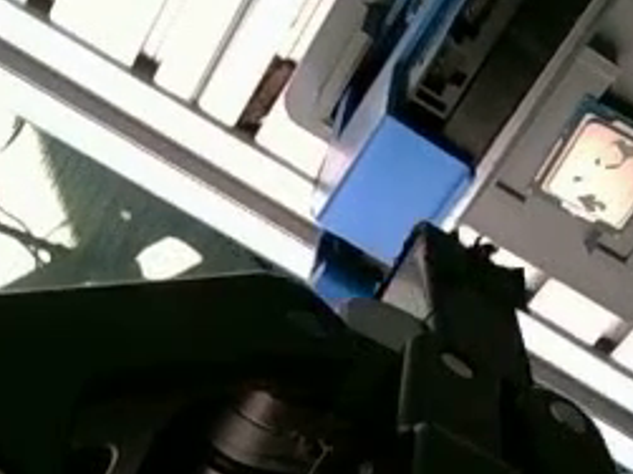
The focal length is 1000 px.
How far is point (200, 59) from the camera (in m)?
0.339
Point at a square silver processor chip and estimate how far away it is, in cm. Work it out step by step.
Location: (606, 165)
Endpoints: (574, 213), (631, 127)
Size in the image = √((631 - 574)² + (213 - 127)²) = 103 px
Physical size ≈ 3.3 cm
Depth = focal length × physical size / size in the image = 1000 × 3.3 / 103 = 32.0 cm
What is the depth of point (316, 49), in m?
0.331
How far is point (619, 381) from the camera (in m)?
0.395
